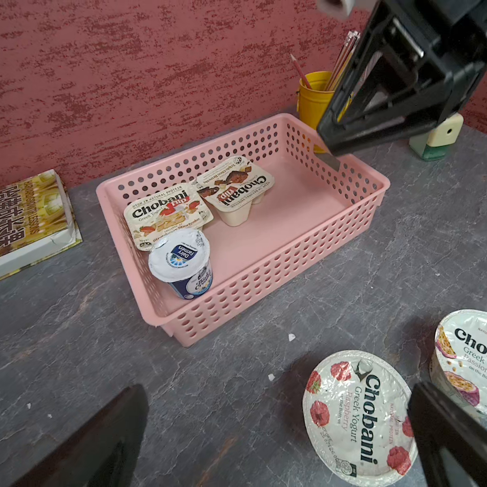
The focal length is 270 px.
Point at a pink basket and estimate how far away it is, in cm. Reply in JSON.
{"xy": [317, 208], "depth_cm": 46.2}
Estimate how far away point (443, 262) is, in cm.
38.9
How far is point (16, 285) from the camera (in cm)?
39.1
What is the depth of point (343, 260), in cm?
39.8
